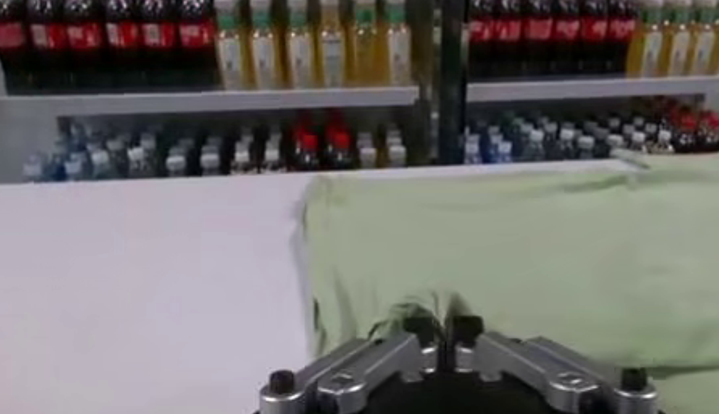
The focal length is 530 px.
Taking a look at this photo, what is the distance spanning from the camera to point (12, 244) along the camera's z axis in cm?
39.7

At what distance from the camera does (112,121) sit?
141.1cm

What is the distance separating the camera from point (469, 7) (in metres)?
1.16

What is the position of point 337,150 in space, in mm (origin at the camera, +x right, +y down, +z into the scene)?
(-46, -130, 1235)

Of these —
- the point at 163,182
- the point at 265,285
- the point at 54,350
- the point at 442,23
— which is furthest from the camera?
the point at 442,23

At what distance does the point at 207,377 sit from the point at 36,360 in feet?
0.30

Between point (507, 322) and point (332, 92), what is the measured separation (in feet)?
3.06

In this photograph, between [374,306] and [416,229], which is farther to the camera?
[416,229]

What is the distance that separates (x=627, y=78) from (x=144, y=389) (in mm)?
1288

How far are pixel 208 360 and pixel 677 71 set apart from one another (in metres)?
1.36

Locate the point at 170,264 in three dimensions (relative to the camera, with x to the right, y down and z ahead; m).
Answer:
(-0.124, 0.038, 0.366)

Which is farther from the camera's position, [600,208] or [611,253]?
[600,208]

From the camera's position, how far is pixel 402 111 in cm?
141.9

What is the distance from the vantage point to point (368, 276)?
1.103 ft

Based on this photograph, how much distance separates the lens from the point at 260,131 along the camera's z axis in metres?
1.39

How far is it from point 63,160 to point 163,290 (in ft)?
3.61

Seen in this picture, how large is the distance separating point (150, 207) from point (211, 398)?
0.765 ft

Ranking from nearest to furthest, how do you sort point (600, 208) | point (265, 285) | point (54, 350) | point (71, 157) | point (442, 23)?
1. point (54, 350)
2. point (265, 285)
3. point (600, 208)
4. point (442, 23)
5. point (71, 157)

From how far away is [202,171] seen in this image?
1.27 m

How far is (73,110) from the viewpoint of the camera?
1.14 meters

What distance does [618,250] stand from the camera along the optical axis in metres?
0.36

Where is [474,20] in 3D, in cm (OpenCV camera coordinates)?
(26.0, -41.8, 116.2)

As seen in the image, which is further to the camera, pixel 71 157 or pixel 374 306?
pixel 71 157
